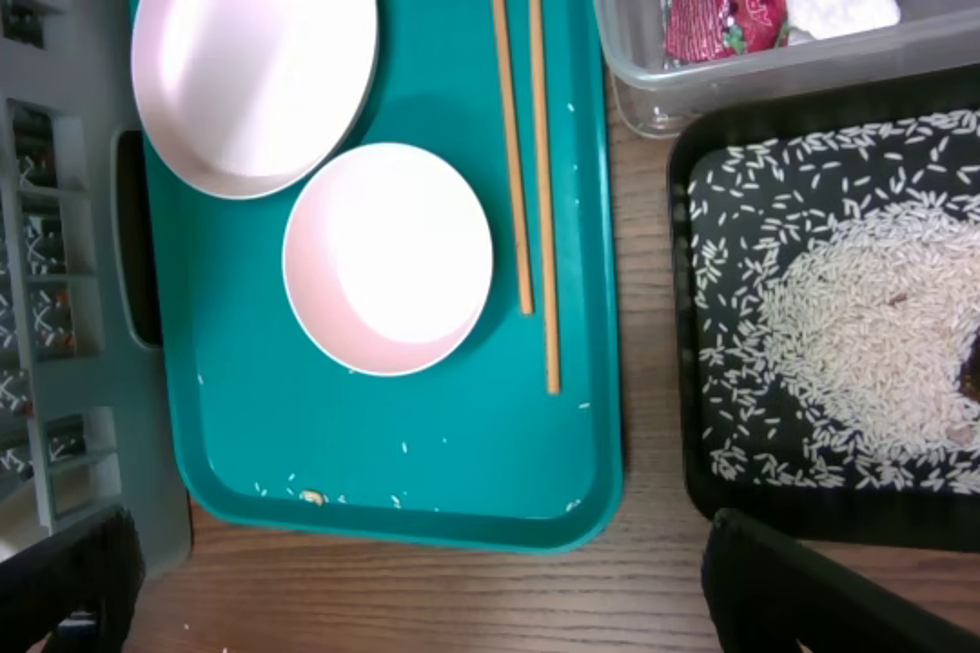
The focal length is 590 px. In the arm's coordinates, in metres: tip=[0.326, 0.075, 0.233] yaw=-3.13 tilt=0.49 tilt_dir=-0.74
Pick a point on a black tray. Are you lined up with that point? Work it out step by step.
Black tray: pixel (910, 517)
Where the gripper would land: (584, 350)
Offset right in the picture ~ 0.145 m
Offset up in the picture ~ -0.067 m
Picture right, in the arm's axes = (cos(yaw), sin(yaw)) = (cos(-3.13), sin(-3.13)) = (-1.000, -0.012)
Picture up, in the arm's axes = (-sin(yaw), cos(yaw)) = (0.012, -1.000)
Move = offset right * picture right + offset up * picture up = 0.145 * (-1.000, -0.012) + (-0.067) * (0.012, -1.000) = (-0.146, 0.065) m
New position = tip + move = (0.326, 0.075) + (-0.146, 0.065) = (0.180, 0.140) m
Length of the move = sqrt((-0.146)**2 + 0.065**2) = 0.160 m
Lined up (within 0.02 m)? 0.160 >= 0.02, so no
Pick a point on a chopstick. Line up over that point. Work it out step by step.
Chopstick: pixel (523, 253)
Where the gripper would land: (584, 350)
Offset right in the picture ~ -0.034 m
Offset up in the picture ~ 0.051 m
Picture right, in the arm's axes = (cos(yaw), sin(yaw)) = (cos(-3.13), sin(-3.13)) = (-1.000, -0.012)
Picture up, in the arm's axes = (-sin(yaw), cos(yaw)) = (0.012, -1.000)
Move = offset right * picture right + offset up * picture up = -0.034 * (-1.000, -0.012) + 0.051 * (0.012, -1.000) = (0.035, -0.051) m
New position = tip + move = (0.326, 0.075) + (0.035, -0.051) = (0.361, 0.024) m
Length of the move = sqrt(0.035**2 + (-0.051)**2) = 0.062 m
Already lined up (within 0.02 m)? 0.062 >= 0.02, so no
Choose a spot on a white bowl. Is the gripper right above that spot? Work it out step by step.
White bowl: pixel (385, 238)
Where the gripper would land: (584, 350)
Offset right in the picture ~ -0.115 m
Offset up in the picture ~ 0.060 m
Picture right, in the arm's axes = (cos(yaw), sin(yaw)) = (cos(-3.13), sin(-3.13)) = (-1.000, -0.012)
Picture up, in the arm's axes = (-sin(yaw), cos(yaw)) = (0.012, -1.000)
Move = offset right * picture right + offset up * picture up = -0.115 * (-1.000, -0.012) + 0.060 * (0.012, -1.000) = (0.116, -0.059) m
New position = tip + move = (0.326, 0.075) + (0.116, -0.059) = (0.442, 0.016) m
Length of the move = sqrt(0.116**2 + (-0.059)**2) = 0.130 m
Lined up (within 0.02 m)? 0.130 >= 0.02, so no
